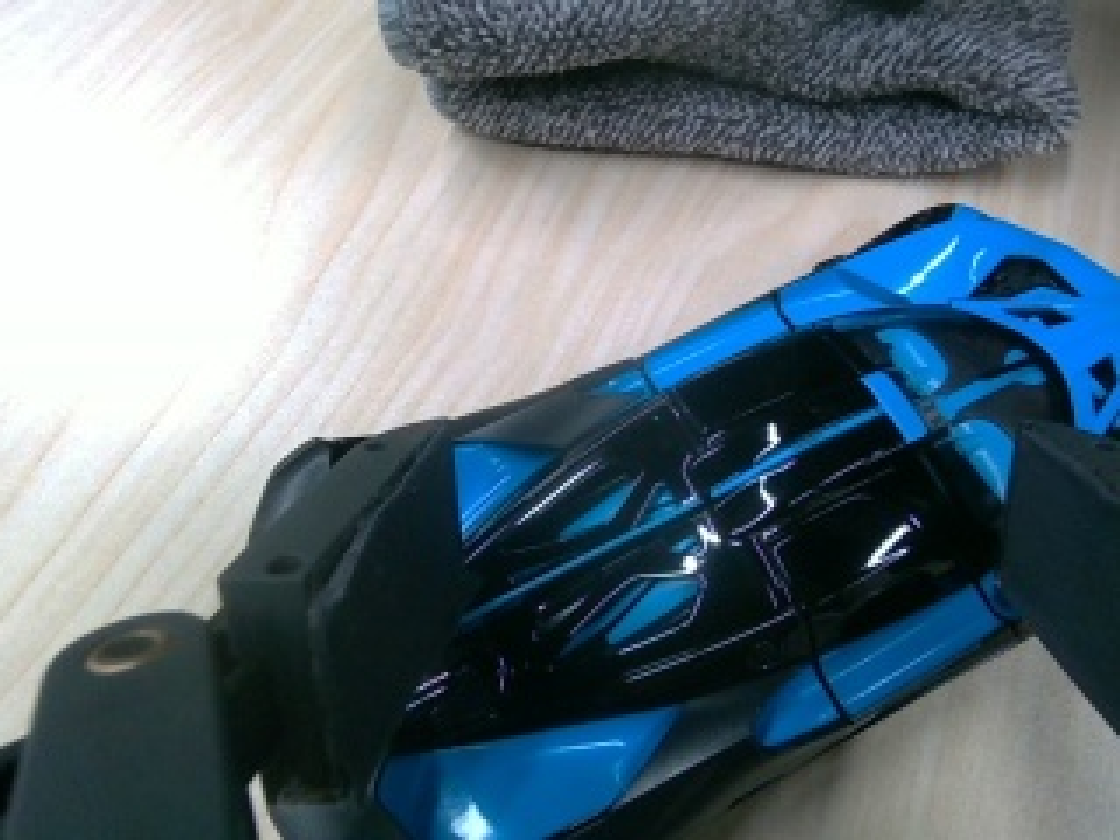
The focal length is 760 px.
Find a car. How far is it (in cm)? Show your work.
Pixel: (733, 502)
Endpoints: (684, 337), (860, 730)
Size in pixels = √((860 − 684)² + (730 − 337)²) = 431 px
True size ≈ 5.6 cm
Distance from the camera = focal length × true size ÷ size in pixels = 760 × 5.6 ÷ 431 = 9.9 cm
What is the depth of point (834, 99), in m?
0.17
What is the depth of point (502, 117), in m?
0.17
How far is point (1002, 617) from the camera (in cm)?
9.3
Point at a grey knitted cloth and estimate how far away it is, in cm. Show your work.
Pixel: (841, 85)
Endpoints: (428, 87), (1072, 87)
Size in pixels = 1072 − 428 = 644 px
True size ≈ 14.2 cm
Distance from the camera = focal length × true size ÷ size in pixels = 760 × 14.2 ÷ 644 = 16.8 cm
